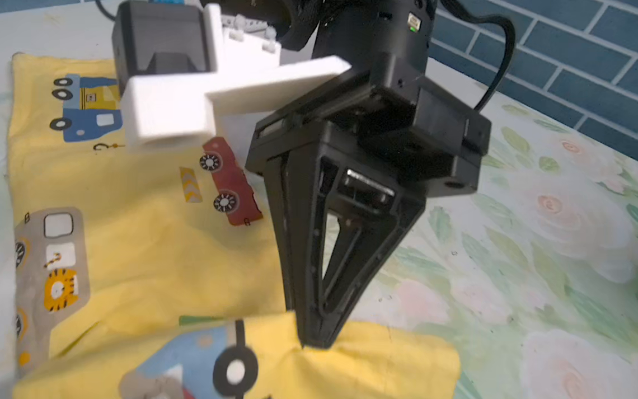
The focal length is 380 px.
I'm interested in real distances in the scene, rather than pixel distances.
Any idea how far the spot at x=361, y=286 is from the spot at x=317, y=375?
4.0 centimetres.

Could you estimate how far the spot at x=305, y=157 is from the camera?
15.6 centimetres.

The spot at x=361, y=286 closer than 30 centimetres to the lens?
Yes.

